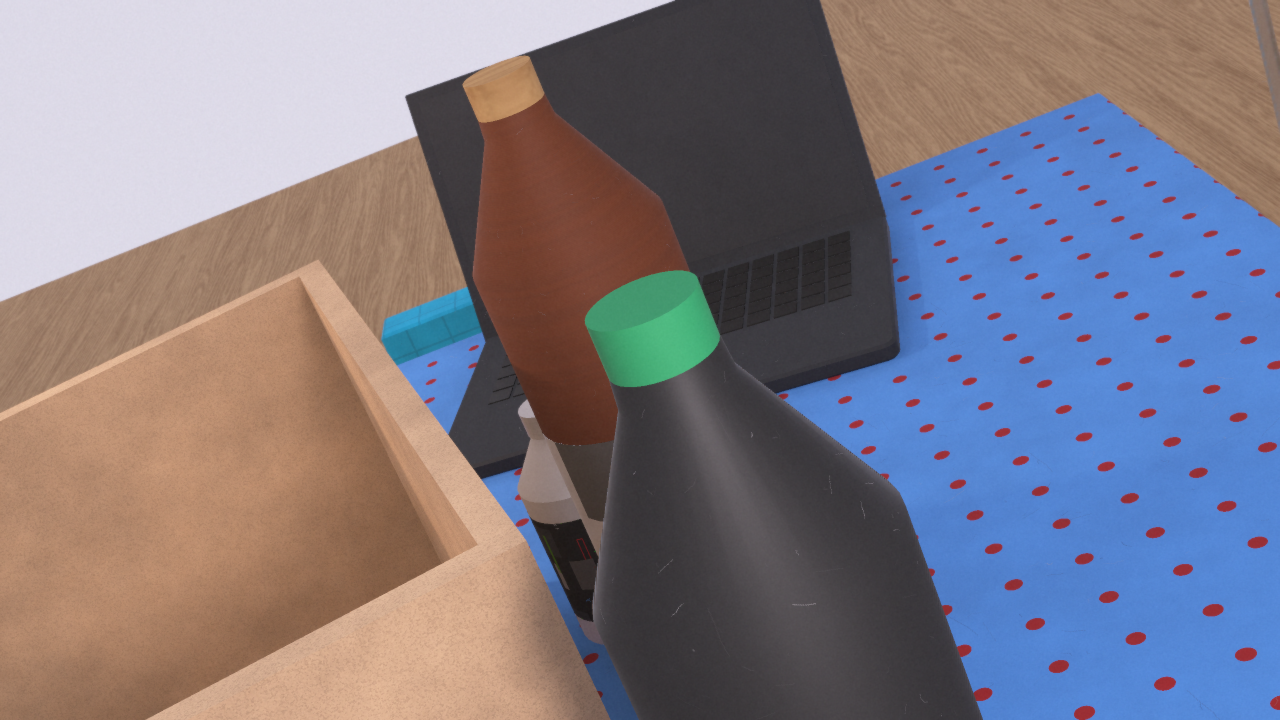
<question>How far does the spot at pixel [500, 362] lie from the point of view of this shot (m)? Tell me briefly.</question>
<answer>I'd estimate 1.26m.</answer>
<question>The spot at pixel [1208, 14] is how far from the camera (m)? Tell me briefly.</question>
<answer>The spot at pixel [1208, 14] sits about 3.52m away.</answer>
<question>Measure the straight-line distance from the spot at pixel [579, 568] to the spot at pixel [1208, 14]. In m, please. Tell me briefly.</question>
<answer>About 3.02m.</answer>
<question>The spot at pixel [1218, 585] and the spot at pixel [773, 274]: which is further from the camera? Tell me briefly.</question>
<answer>The spot at pixel [773, 274], it's more distant.</answer>
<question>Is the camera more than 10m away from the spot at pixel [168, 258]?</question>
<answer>nope</answer>
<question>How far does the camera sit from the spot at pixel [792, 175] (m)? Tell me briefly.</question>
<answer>That's 1.24m.</answer>
